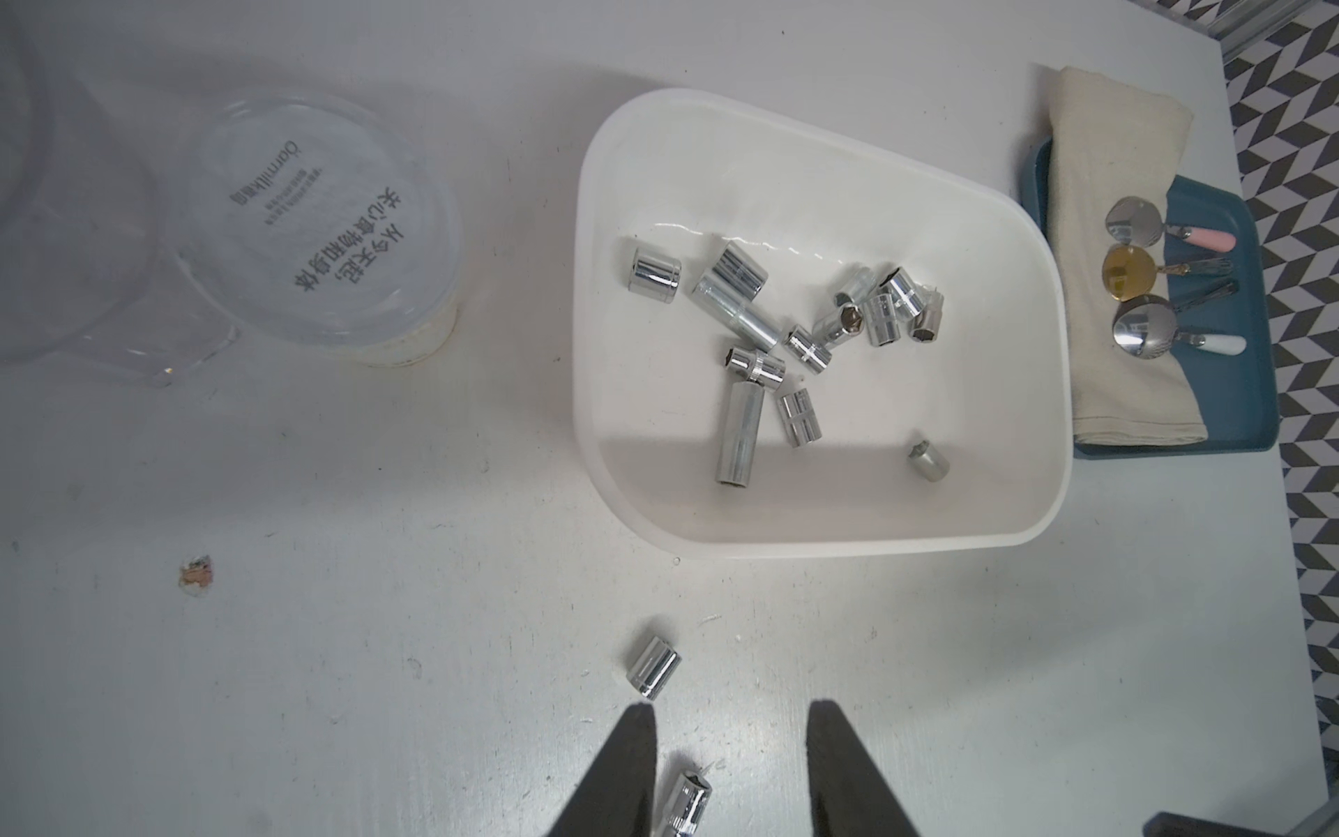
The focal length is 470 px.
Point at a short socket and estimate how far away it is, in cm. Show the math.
Pixel: (750, 364)
Endpoints: (727, 355), (783, 378)
Span in the image = √((783 - 727)² + (378 - 355)²) = 61 px
Real span ≈ 3.4 cm
Distance from the camera = focal length × real span / span in the image = 470 × 3.4 / 61 = 26.2 cm
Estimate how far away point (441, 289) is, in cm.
15.6
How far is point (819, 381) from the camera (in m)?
0.272
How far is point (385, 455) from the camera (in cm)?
19.2
